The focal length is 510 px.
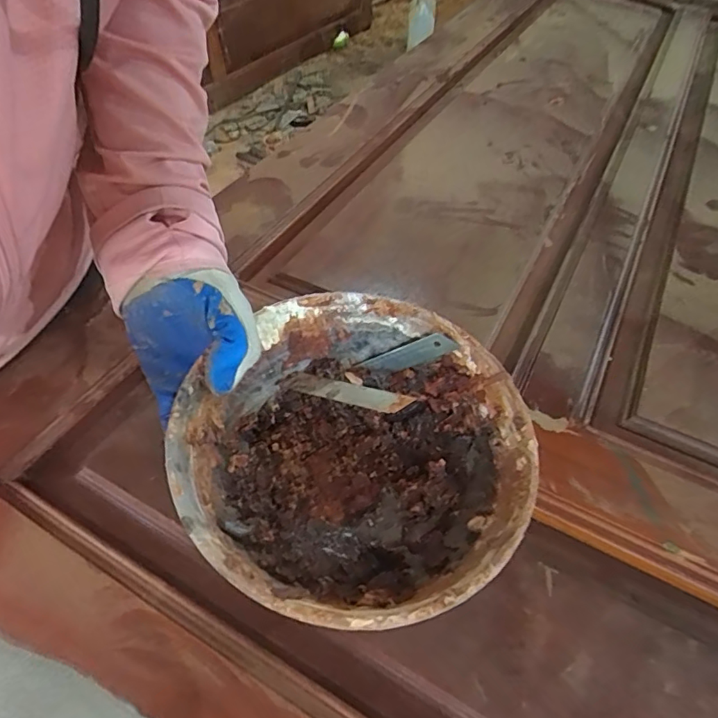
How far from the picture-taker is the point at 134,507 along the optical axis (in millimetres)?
355

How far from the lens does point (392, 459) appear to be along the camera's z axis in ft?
1.165

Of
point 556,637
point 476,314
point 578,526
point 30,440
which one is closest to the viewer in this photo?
point 556,637

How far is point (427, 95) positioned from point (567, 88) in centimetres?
24.8

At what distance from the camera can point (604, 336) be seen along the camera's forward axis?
0.462m

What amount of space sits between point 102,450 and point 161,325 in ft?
0.373

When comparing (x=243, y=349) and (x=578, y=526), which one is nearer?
(x=243, y=349)

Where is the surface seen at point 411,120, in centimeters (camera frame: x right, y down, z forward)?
(7.7, -34.7, 74.4)

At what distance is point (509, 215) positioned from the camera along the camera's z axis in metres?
0.587

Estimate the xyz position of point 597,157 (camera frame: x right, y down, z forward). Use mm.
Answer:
(329, -278, 704)

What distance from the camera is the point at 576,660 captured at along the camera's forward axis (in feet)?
0.962

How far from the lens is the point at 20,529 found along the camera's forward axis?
1.098 ft

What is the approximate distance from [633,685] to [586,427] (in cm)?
17.1

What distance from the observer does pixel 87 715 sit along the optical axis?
196 mm

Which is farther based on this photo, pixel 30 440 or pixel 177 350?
pixel 30 440

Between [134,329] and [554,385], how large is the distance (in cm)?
32.3

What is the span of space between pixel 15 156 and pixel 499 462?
285 mm

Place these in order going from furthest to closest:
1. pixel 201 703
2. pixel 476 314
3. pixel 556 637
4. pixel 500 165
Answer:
pixel 500 165 > pixel 476 314 > pixel 556 637 > pixel 201 703

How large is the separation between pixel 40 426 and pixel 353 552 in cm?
26.0

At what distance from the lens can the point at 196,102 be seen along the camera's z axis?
34.5 cm

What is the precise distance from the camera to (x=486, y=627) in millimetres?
304

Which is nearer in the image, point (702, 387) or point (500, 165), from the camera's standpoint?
point (702, 387)

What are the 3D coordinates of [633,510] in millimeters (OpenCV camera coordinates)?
(187, 103, 348)
